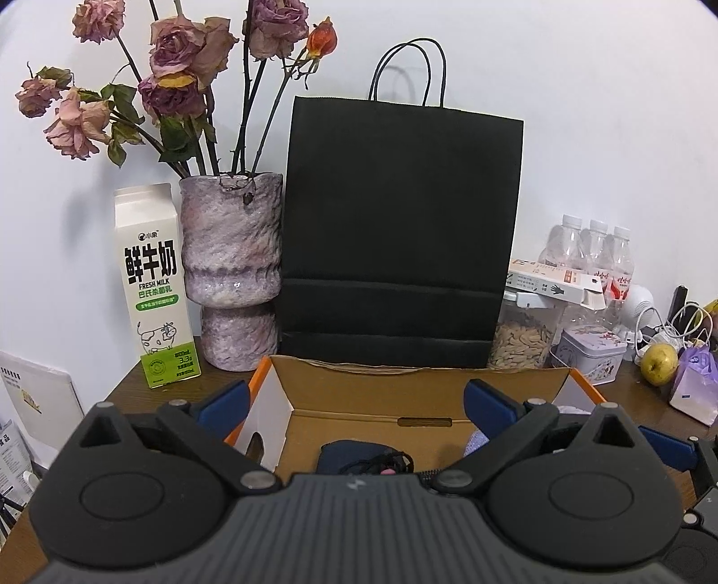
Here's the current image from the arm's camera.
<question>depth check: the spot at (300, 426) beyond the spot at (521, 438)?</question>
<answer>Yes.</answer>
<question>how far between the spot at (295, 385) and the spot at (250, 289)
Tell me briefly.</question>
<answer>That's roughly 118 mm.</answer>
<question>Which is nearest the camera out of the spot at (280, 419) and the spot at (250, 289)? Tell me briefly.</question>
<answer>It's the spot at (280, 419).</answer>
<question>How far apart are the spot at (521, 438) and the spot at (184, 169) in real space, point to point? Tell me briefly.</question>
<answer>Just about 386 mm.</answer>
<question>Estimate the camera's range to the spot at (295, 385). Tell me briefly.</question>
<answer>About 323 mm.</answer>
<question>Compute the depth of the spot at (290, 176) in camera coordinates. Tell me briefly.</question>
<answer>Somewhere near 327 mm.</answer>
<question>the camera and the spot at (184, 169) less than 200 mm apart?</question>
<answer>No.</answer>
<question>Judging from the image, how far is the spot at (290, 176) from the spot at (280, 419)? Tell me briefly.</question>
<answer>It's about 243 mm.</answer>
